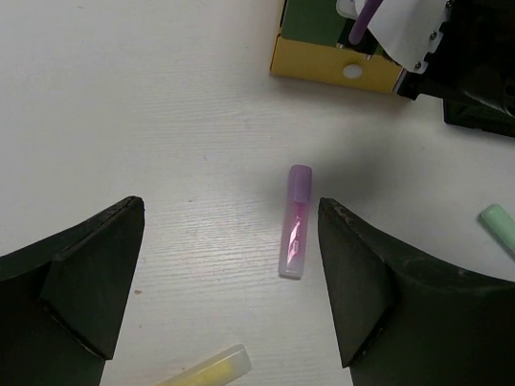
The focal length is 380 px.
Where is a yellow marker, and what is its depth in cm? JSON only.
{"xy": [221, 370], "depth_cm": 32.7}
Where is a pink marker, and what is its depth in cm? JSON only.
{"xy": [300, 176], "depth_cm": 40.3}
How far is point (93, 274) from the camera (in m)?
0.10
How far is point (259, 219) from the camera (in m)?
0.39
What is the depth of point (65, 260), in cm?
8.6
